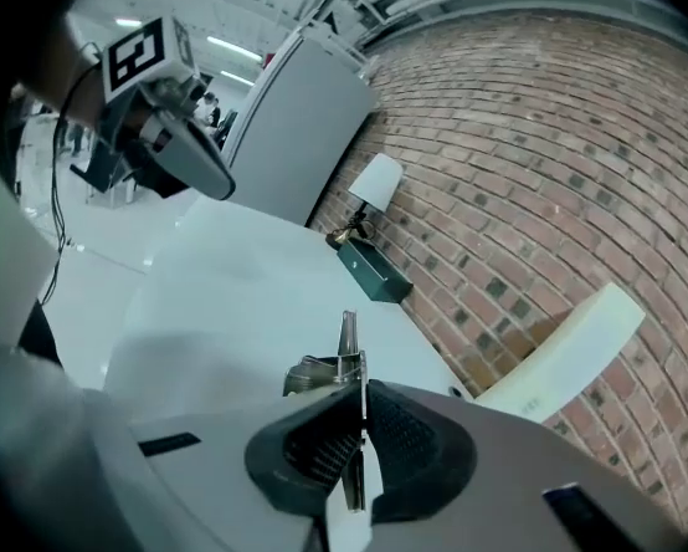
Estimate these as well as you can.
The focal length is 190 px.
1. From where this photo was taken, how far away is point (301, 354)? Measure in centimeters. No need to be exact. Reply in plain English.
The estimated depth of point (301, 354) from the camera is 25 cm.
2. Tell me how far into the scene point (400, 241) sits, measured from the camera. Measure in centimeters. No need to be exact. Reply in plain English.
Point (400, 241) is at a depth of 63 cm.
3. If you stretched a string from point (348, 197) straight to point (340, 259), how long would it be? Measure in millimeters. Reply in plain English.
As the crow flies, point (348, 197) to point (340, 259) is 468 mm.
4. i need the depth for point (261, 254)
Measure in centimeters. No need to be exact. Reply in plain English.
Seen from the camera, point (261, 254) lies at a depth of 42 cm.
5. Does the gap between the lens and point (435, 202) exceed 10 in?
Yes.
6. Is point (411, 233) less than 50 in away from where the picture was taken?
Yes.
